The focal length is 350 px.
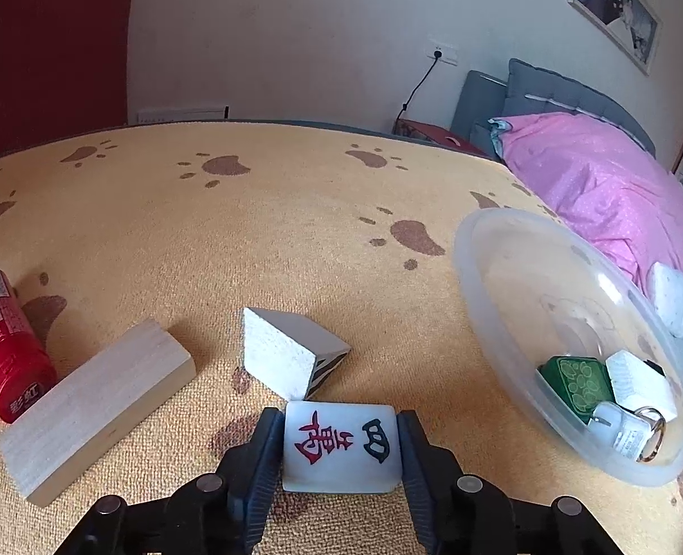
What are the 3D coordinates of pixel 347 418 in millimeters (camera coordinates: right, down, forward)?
(2, 46, 108)

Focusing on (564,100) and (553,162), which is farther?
(564,100)

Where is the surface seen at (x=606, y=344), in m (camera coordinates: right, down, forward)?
(0.209, 0.044, 0.210)

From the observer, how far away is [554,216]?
384 mm

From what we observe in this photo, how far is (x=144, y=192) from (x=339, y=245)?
15.2 centimetres

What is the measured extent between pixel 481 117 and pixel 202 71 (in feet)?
4.220

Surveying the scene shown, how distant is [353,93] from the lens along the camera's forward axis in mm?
1429

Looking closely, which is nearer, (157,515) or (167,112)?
(157,515)

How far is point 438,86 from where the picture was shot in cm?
148.2

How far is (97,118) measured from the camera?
2.722 ft

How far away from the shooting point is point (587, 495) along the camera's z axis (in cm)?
11.6

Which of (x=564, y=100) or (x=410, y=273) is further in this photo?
(x=564, y=100)

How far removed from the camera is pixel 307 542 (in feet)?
0.295

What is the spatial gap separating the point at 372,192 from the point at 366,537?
0.247m

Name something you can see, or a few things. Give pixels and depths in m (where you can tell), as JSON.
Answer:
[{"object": "wood block", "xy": [94, 406], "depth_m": 0.094}, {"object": "big mahjong tile", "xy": [341, 447], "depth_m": 0.099}, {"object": "counter", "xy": [223, 239], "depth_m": 0.197}, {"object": "green tile", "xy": [580, 382], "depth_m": 0.146}, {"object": "key ring", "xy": [648, 434]}, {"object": "clear bowl", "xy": [505, 260]}]

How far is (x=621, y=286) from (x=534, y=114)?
154.0 cm

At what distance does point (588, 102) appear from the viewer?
140.8cm

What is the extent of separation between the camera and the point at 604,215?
2.965 feet
